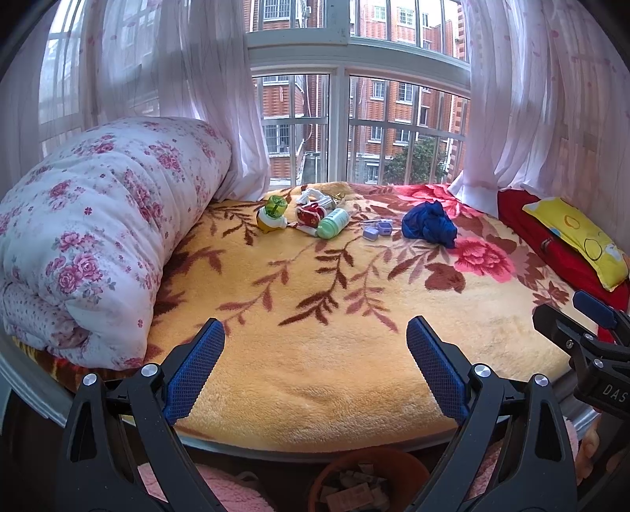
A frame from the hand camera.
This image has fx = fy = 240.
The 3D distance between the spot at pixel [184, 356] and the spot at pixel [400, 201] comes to 729 mm.
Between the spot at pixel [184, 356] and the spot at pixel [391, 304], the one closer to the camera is the spot at pixel [184, 356].
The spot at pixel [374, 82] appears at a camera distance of 667 mm.
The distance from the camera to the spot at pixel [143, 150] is 305 mm.
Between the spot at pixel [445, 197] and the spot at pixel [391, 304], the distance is 542 mm.
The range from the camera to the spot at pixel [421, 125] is 756 mm.
